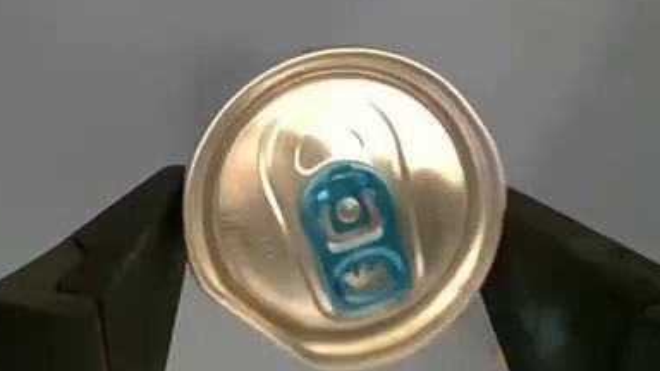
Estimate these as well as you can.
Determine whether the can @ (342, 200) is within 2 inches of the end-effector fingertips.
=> yes
